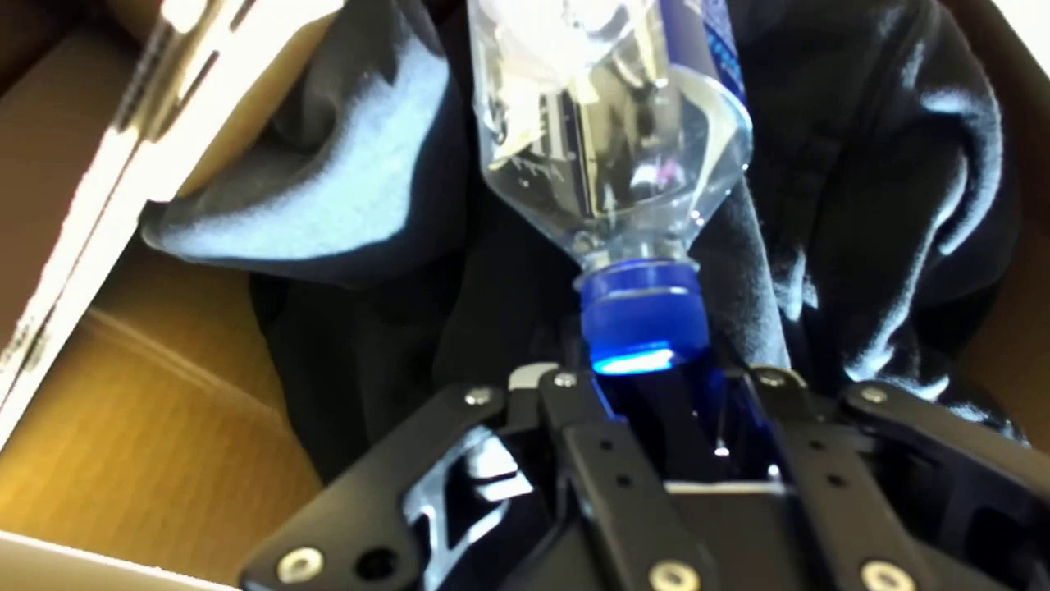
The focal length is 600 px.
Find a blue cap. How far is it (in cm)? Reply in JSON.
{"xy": [643, 302], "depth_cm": 14.0}
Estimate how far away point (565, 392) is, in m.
0.122
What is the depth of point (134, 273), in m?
0.265
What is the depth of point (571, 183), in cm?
14.5
